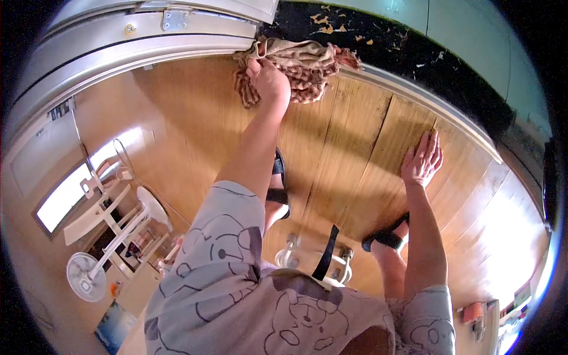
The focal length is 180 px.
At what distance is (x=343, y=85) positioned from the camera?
0.34 m

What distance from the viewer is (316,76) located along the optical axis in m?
0.34

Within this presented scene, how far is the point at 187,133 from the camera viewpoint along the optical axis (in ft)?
2.04

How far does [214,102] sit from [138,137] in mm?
721

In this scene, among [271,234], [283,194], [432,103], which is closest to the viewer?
[432,103]

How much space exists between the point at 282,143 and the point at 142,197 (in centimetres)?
136.6

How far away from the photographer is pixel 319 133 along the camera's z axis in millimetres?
442

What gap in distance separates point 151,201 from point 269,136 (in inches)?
52.28

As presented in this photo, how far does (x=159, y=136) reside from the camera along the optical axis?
711mm

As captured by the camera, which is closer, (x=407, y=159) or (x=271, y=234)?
(x=407, y=159)

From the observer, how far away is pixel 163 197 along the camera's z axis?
106.4cm

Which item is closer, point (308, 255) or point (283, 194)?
point (283, 194)

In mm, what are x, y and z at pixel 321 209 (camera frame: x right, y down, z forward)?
(140, 83, 593)

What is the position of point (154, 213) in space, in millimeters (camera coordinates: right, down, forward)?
(-1043, 240, 1245)

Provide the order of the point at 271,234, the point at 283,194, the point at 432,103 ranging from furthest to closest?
the point at 271,234
the point at 283,194
the point at 432,103

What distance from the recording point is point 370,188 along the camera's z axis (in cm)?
47.7

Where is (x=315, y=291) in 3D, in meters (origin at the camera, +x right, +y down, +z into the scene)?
(0.056, 0.165, 0.244)

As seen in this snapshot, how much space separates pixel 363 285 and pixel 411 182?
74.9 centimetres

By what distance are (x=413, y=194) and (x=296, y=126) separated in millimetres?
343

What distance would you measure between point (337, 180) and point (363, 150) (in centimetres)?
11.7

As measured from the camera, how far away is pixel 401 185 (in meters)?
0.44

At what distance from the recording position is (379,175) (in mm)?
445
